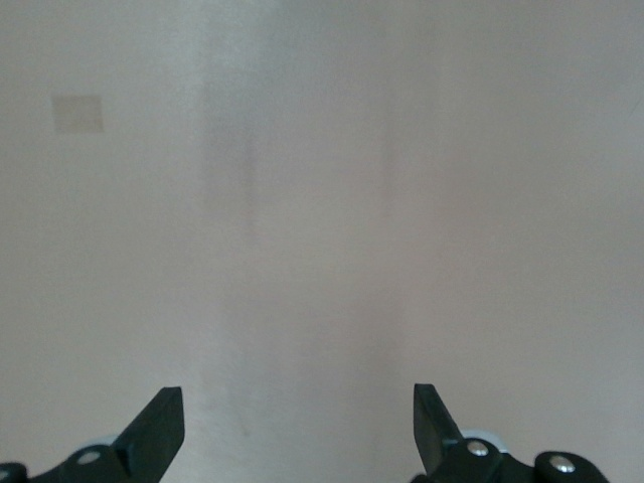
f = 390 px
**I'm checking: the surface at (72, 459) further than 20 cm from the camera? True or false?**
false

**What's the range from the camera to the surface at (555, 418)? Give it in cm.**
32.8 cm

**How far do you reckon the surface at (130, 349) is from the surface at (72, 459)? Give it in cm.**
18.1 cm

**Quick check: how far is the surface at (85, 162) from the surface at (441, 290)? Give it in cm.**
26.6 cm

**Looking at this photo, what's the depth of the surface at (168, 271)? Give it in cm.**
26.8 cm

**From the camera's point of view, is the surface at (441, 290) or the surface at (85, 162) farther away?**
the surface at (441, 290)

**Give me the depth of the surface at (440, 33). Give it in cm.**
28.0 cm

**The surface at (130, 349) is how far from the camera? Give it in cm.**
27.0 cm

